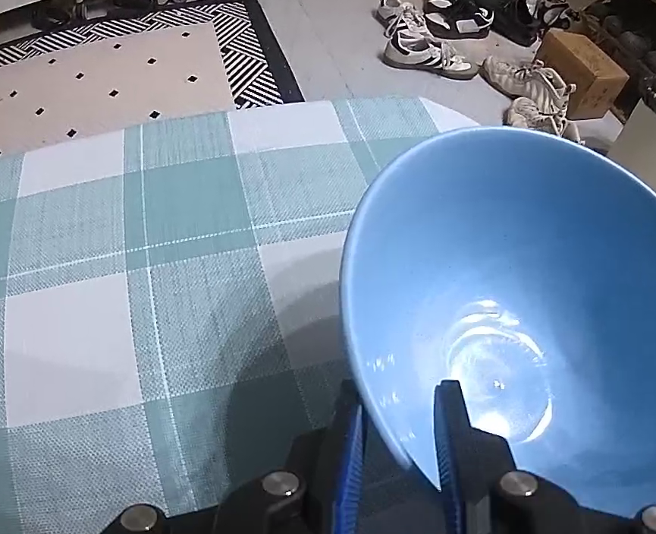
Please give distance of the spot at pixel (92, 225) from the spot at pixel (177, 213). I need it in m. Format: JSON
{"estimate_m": 0.056}

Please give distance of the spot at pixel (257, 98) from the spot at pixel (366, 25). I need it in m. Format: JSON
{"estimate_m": 0.640}

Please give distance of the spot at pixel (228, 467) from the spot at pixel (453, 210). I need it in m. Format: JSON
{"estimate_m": 0.150}

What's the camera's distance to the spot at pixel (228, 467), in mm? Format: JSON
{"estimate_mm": 194}

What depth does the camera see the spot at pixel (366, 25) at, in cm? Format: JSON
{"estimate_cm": 155.3}

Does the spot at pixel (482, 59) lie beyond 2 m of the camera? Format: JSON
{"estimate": false}

